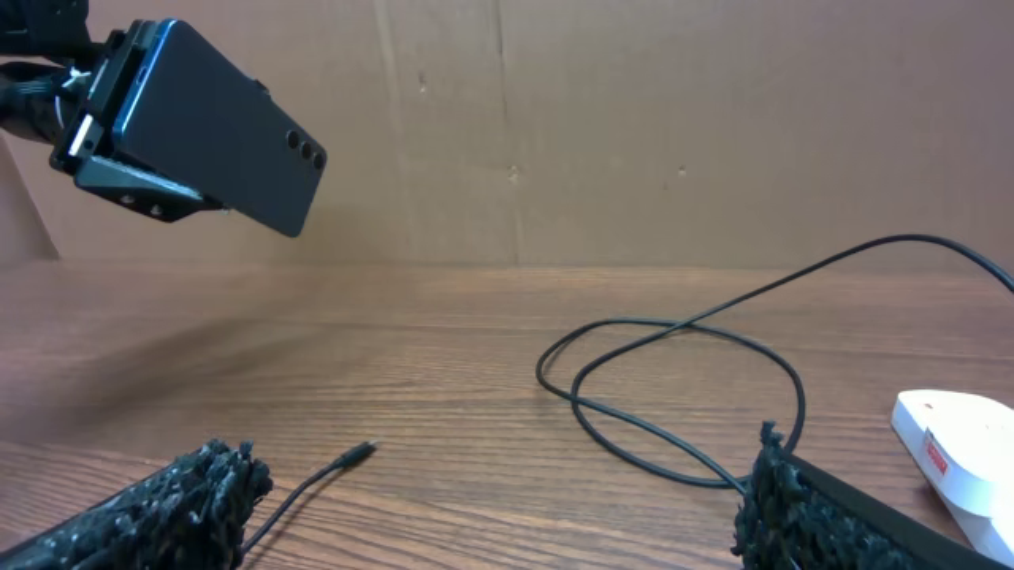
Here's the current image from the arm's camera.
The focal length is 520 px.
**Give your best guess for how wide the phone is.
A) 8 cm
B) 4 cm
C) 17 cm
D) 37 cm**
A

**Estimate the camera's range to the power strip.
A) 14 cm
B) 27 cm**
B

